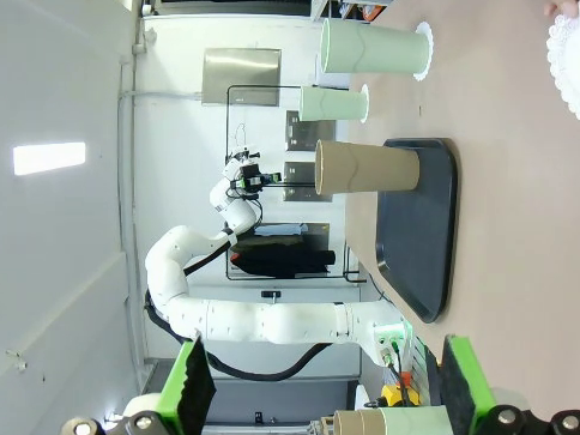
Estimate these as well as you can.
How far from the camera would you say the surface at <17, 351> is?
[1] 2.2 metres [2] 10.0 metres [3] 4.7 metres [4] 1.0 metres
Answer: [1]
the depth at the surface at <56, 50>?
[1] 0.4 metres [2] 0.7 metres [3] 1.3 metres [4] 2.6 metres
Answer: [4]
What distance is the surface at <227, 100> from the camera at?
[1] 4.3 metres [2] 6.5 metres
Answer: [1]
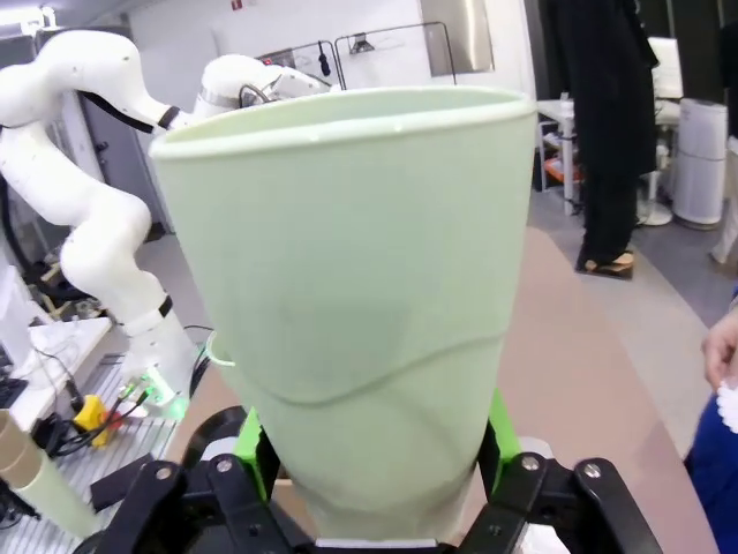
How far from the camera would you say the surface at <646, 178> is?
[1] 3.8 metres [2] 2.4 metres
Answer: [2]
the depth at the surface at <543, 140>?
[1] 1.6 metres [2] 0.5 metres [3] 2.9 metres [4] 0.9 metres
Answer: [3]
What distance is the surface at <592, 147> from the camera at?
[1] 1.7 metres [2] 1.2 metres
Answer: [1]
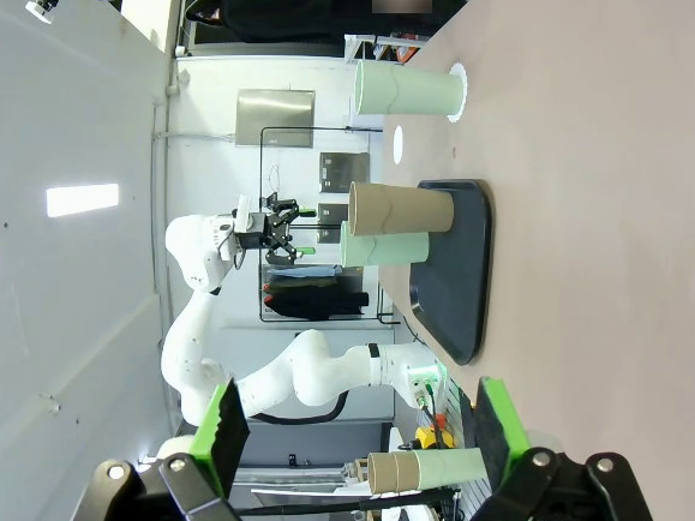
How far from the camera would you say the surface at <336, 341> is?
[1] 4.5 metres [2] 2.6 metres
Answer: [1]
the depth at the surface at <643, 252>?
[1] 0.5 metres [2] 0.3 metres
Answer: [2]
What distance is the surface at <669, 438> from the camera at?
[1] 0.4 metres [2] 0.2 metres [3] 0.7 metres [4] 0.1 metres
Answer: [2]
